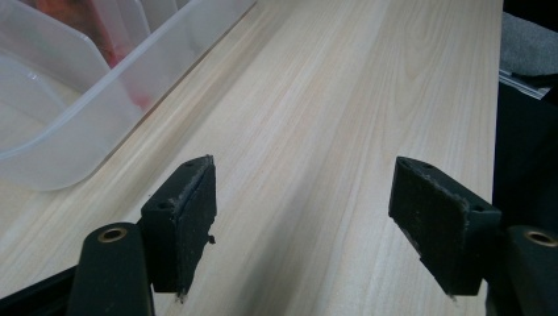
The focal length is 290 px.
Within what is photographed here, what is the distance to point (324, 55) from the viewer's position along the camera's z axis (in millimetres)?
218

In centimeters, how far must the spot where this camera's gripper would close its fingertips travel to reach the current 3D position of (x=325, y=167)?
6.2

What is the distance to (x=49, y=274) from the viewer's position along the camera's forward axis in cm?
12.8

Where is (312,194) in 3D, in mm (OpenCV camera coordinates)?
(19, 21, 163)

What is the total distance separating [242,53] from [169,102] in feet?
0.21

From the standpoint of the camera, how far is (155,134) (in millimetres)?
169

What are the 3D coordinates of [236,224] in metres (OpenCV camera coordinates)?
(-0.022, 0.035, 0.150)

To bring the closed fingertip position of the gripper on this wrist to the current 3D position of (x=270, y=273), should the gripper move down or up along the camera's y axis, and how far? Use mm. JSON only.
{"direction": "down", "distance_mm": 49}

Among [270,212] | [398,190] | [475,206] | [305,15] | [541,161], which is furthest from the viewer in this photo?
[541,161]

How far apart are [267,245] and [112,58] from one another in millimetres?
125

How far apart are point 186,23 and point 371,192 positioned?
0.465 feet

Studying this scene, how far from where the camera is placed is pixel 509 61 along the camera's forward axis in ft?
3.98

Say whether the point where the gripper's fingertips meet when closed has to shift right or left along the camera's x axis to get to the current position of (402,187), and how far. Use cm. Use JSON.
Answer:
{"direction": "right", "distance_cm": 2.9}

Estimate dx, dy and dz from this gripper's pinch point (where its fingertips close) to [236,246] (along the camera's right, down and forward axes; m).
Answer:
(-0.031, 0.037, 0.031)

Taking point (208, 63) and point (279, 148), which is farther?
point (208, 63)

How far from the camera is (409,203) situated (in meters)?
0.09

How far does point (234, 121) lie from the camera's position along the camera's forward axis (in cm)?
18.0

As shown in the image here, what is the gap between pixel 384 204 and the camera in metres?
0.17

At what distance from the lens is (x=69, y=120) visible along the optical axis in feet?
0.36

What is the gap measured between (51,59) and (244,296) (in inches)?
6.21

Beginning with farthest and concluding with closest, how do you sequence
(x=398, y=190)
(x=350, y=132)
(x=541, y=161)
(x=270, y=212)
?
(x=541, y=161) → (x=350, y=132) → (x=270, y=212) → (x=398, y=190)

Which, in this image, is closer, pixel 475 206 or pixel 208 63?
pixel 475 206

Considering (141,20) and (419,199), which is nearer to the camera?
(419,199)

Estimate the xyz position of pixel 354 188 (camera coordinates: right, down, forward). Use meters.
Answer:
(0.044, 0.018, 0.168)

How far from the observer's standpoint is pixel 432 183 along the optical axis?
0.253 feet

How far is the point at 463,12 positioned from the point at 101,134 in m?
0.32

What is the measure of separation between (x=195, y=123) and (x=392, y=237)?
13.3 cm
